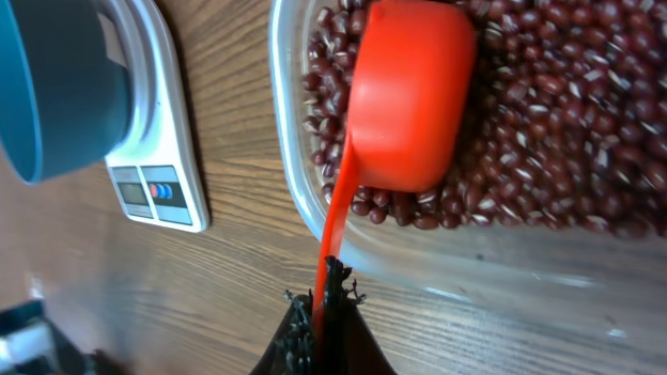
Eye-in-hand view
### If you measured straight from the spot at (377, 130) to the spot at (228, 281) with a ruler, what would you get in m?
around 0.25m

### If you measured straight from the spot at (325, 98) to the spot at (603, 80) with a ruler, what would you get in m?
around 0.09m

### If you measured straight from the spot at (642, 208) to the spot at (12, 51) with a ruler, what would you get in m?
around 0.44m

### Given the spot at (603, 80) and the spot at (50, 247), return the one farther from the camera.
the spot at (50, 247)

